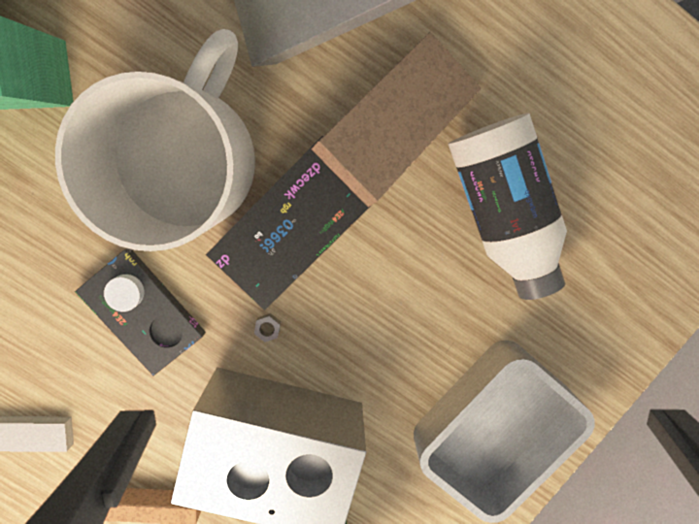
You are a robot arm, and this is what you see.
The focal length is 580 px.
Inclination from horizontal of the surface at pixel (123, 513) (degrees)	0°
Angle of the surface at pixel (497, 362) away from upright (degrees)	0°
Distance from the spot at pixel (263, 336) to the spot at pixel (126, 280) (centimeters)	9.5 cm
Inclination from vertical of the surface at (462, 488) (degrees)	0°
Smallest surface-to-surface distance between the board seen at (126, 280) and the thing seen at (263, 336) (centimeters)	3.4 cm
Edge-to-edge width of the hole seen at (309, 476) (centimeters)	2.9 cm
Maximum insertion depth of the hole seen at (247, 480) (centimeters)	1.2 cm
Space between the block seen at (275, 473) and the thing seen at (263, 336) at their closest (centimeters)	2.9 cm
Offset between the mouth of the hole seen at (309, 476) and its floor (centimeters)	1.8 cm
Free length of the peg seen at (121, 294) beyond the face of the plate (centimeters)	0.9 cm
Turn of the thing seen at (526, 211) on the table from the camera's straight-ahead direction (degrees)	17°
